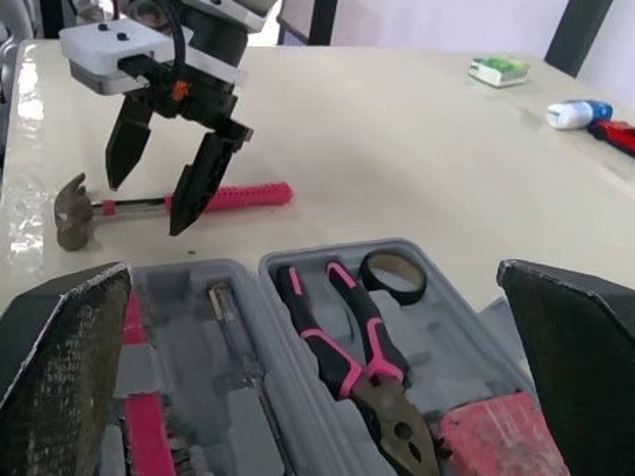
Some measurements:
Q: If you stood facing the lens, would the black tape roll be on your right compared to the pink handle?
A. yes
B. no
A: B. no
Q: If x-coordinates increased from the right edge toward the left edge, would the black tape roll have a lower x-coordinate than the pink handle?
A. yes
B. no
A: A. yes
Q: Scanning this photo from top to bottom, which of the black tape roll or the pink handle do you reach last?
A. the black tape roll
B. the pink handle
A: A. the black tape roll
